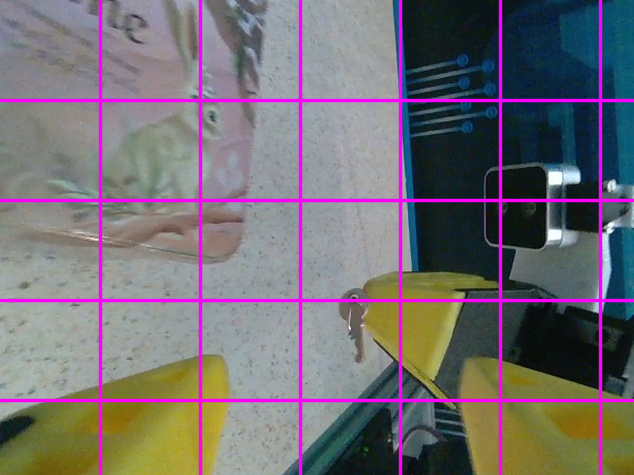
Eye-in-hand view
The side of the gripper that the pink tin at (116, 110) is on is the left.
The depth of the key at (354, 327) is 163 millimetres.
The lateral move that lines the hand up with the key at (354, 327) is 4 millimetres right.
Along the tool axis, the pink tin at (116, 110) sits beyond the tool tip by 64 millimetres.
